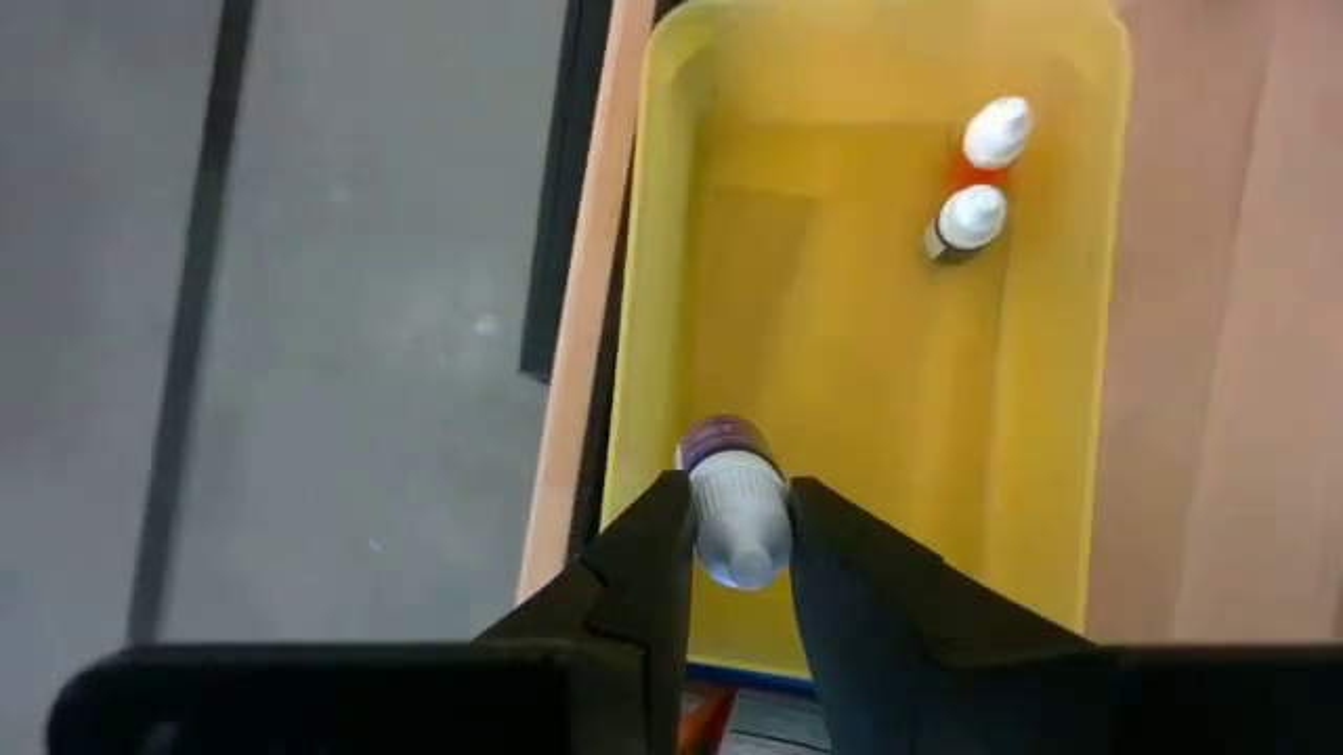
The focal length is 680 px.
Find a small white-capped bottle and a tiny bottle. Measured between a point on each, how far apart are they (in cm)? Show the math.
Small white-capped bottle: at (739, 489), depth: about 10.6 cm
Tiny bottle: at (968, 223), depth: about 20.1 cm
Gap in the image plane: about 10.0 cm
Depth gap = 20.1 - 10.6 = 9.5 cm
Distance = sqrt(gap in the image plane^2 + depth gap^2) = sqrt(10.0^2 + 9.5^2) = 13.8 cm
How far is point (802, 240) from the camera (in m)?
0.249
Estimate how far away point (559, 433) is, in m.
0.259
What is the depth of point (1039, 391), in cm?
20.5
